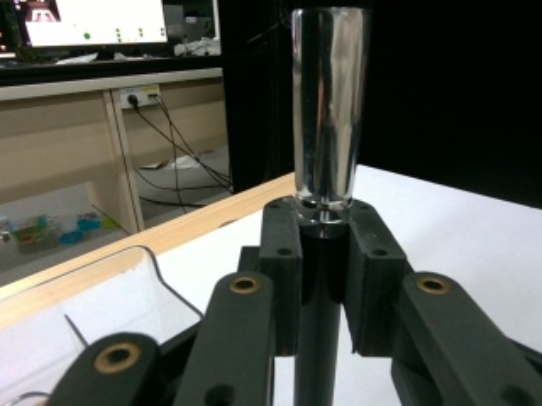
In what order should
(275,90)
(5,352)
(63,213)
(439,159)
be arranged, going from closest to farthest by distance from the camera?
(5,352) < (439,159) < (275,90) < (63,213)

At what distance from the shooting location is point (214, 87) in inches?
68.64

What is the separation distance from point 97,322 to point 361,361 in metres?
0.17

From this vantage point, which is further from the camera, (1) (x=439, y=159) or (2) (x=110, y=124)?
(2) (x=110, y=124)

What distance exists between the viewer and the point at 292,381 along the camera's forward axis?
0.23 meters

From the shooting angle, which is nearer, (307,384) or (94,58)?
(307,384)

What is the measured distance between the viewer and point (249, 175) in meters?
1.57

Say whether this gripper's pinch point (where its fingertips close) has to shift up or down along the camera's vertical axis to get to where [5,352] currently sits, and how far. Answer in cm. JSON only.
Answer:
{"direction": "down", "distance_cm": 5.9}

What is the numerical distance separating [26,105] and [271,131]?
857mm

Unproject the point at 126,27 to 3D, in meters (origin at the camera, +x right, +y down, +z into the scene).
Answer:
(-0.658, -0.800, 1.697)

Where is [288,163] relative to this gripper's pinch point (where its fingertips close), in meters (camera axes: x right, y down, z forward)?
(0.058, -0.164, 1.334)

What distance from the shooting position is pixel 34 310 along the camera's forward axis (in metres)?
0.17

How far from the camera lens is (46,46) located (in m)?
1.55

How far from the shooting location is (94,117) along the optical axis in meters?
1.45

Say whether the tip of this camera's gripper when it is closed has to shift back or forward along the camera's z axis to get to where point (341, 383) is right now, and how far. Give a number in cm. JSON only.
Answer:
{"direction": "forward", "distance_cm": 11.9}

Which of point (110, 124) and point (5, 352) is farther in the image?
point (110, 124)

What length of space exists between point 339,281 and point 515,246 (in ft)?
1.22

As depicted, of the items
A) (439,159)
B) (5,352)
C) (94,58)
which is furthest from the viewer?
(94,58)

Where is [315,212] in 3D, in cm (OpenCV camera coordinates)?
(1.0, 0.2, 8.0)

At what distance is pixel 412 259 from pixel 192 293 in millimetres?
210

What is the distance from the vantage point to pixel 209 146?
185.3cm

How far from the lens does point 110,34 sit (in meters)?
1.67

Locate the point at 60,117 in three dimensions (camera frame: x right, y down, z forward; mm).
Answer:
(-770, -313, 1371)

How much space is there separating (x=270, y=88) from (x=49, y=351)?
129.2 centimetres

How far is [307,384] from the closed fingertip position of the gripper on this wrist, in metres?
0.04

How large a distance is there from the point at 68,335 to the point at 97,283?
0.03 metres

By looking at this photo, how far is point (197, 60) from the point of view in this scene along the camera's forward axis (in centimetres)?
127.1
